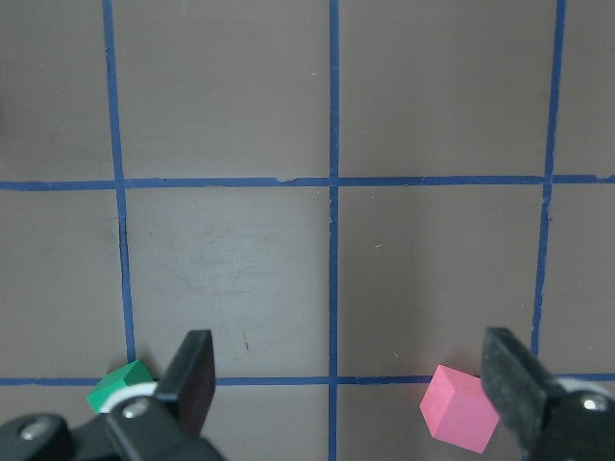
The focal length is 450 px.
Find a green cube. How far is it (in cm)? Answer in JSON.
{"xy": [120, 385], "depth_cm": 48.2}
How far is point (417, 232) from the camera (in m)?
0.508
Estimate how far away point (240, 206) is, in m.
0.502
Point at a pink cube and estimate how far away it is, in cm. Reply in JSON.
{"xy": [460, 408], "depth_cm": 47.1}
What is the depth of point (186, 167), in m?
0.495
